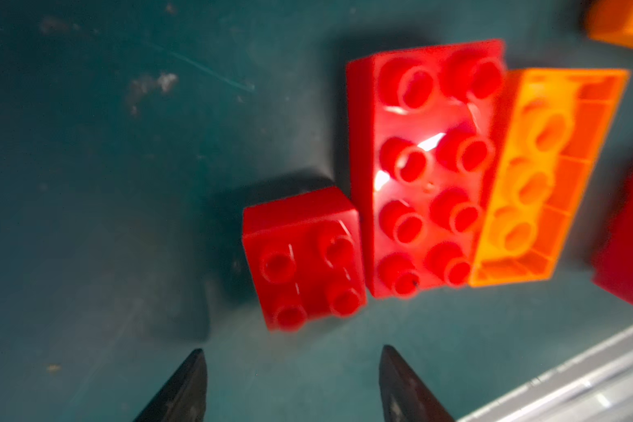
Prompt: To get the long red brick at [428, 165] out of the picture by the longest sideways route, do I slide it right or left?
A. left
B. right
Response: A.

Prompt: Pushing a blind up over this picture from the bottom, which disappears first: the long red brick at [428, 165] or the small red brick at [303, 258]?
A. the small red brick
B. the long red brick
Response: A.

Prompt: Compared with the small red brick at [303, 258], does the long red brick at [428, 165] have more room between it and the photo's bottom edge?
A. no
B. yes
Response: B.

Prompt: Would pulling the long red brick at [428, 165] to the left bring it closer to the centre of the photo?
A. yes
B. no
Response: A.

